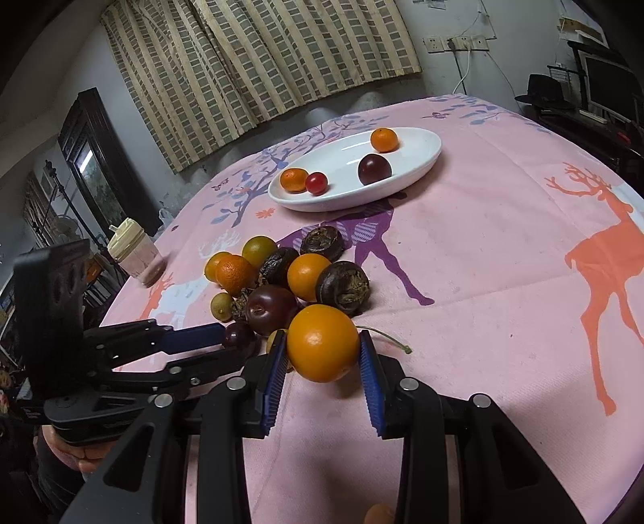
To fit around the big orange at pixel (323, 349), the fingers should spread 3.3 cm.
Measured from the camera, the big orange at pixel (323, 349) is 10.3 cm away.
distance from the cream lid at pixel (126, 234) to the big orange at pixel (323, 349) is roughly 42.6 cm
